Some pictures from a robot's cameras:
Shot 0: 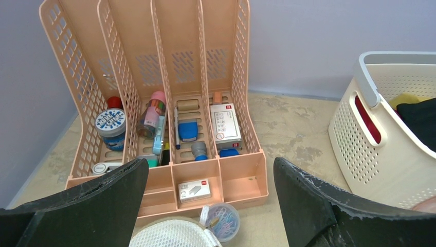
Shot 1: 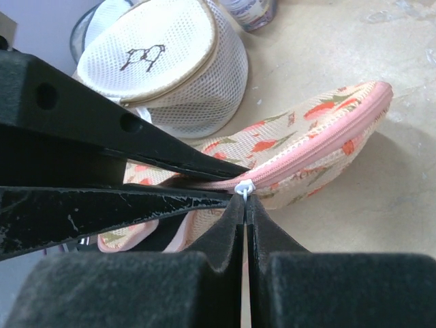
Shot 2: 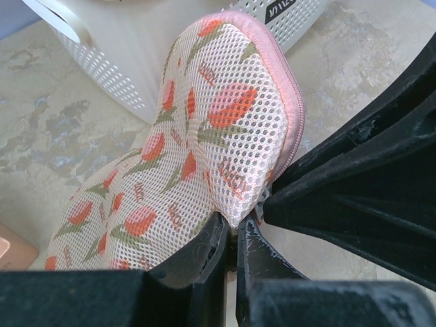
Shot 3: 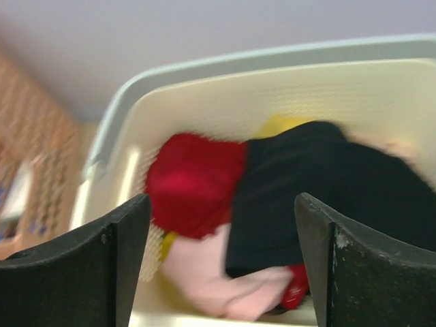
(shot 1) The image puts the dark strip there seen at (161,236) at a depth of 16.4 centimeters.
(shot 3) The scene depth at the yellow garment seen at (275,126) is 38.8 centimeters.
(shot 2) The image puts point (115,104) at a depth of 40.2 centimeters.
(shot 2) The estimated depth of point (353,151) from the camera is 10.0 centimeters.
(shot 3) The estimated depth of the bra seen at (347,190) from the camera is 27.1 centimeters.
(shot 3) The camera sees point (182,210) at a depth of 34.9 centimeters.
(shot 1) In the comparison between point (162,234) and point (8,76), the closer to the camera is point (8,76).
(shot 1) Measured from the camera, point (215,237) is 9.0 centimeters away.
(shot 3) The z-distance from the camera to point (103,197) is 29.8 centimeters.
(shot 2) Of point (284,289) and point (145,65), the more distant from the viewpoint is point (145,65).
